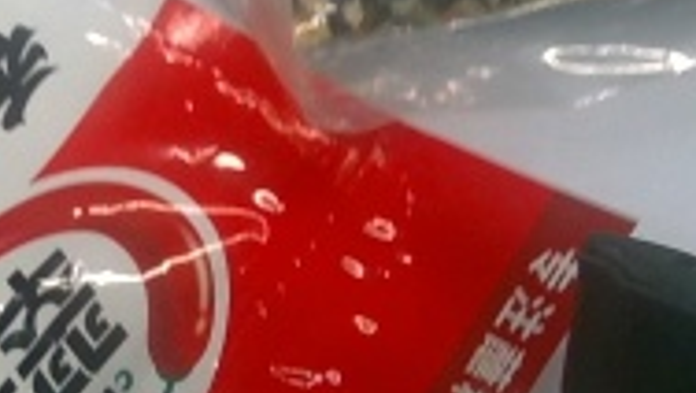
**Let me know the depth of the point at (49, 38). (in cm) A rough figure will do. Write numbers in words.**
Seventeen centimetres.

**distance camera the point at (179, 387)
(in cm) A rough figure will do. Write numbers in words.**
Fifteen centimetres.

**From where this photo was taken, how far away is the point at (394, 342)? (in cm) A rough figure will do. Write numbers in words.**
Fifteen centimetres.

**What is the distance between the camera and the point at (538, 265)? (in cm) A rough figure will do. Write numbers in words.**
Fifteen centimetres.

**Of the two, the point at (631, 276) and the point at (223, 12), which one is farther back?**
The point at (223, 12).

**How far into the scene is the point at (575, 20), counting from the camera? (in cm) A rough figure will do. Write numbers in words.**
Nineteen centimetres.

